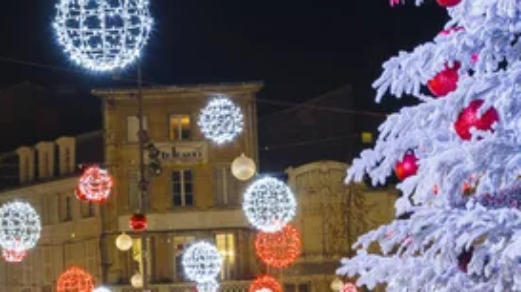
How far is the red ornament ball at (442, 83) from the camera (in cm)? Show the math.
Edge pixels: (429, 93), (459, 67)
Physical size: about 29.0 cm
Apparent size = sqrt((459 - 429)^2 + (93 - 67)^2) = 40 px
Focal length: about 1930 px
Depth = focal length * physical size / apparent size = 1930 * 29.0 / 40 = 1399.2 cm
